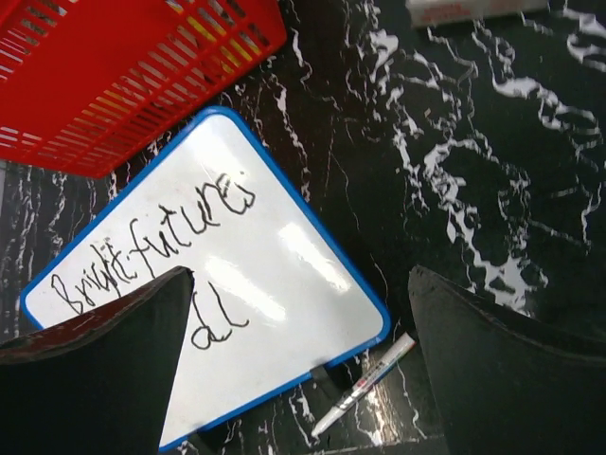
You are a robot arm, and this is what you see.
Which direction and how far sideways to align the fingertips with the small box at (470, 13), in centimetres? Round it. right 14 centimetres
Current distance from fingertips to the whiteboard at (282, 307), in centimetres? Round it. 15 centimetres
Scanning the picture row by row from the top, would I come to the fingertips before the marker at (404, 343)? yes
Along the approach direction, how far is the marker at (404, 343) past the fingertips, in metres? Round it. 0.04 metres
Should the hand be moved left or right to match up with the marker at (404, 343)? right
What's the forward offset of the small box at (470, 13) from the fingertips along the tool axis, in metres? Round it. 0.27 metres
